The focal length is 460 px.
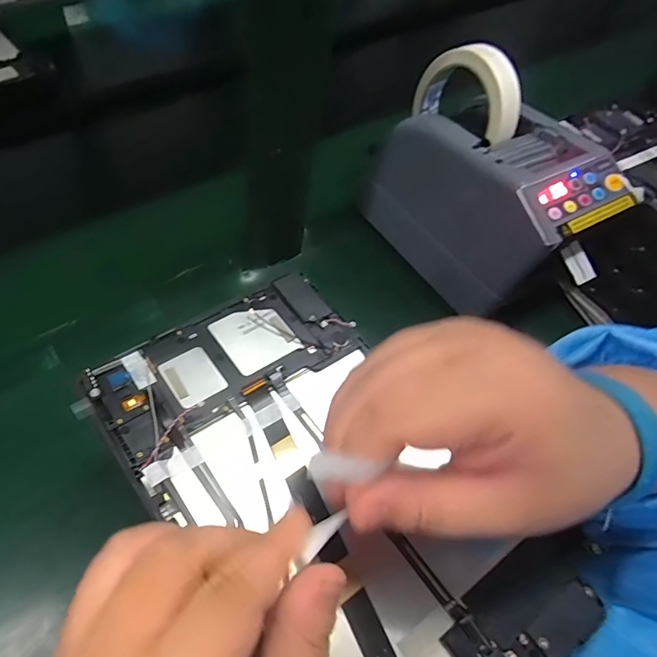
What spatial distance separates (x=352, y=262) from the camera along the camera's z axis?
49.6 centimetres

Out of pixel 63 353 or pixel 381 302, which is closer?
pixel 63 353

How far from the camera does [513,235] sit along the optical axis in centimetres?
39.2

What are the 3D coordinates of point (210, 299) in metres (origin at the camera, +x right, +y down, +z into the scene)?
(-0.115, -0.027, 0.434)

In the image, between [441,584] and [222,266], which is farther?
[222,266]

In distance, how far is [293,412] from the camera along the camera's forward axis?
242 millimetres

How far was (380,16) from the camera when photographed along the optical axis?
157.3 cm

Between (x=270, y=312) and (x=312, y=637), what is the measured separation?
18.3 centimetres

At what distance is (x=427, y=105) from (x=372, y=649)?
0.461m

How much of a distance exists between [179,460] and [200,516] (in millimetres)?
30

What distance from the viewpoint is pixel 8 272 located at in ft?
1.804

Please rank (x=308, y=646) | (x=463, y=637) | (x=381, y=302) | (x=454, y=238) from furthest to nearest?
(x=381, y=302), (x=454, y=238), (x=463, y=637), (x=308, y=646)

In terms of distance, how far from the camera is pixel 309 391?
251 millimetres

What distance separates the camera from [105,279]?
56.3 cm

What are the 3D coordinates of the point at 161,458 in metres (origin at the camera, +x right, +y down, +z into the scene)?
(-0.082, 0.063, 0.210)

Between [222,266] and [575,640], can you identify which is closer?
[575,640]

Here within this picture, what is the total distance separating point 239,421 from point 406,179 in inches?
12.39

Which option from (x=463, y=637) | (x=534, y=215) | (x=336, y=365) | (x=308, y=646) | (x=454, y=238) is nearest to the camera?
(x=308, y=646)

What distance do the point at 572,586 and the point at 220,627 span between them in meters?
0.178

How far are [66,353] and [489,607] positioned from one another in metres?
0.364

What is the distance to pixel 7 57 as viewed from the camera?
610 mm

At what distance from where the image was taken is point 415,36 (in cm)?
150.9

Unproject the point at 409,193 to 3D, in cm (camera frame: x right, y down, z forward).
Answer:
(7.2, -12.4, 46.2)
